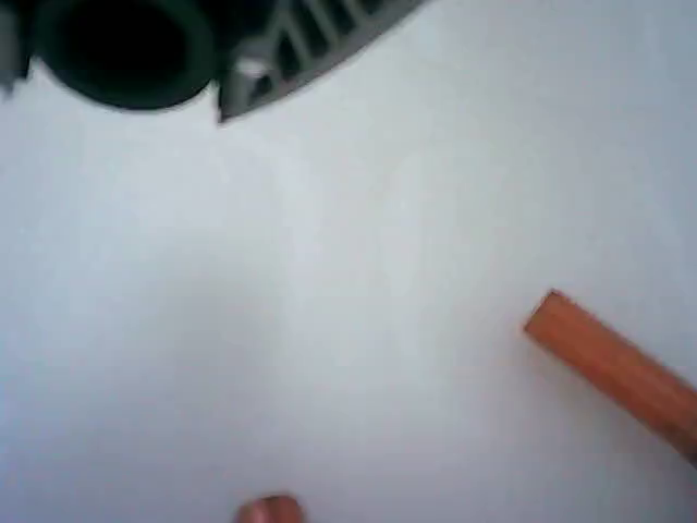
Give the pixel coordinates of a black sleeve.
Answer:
[120,44]

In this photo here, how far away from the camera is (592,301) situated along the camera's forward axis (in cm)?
19.0
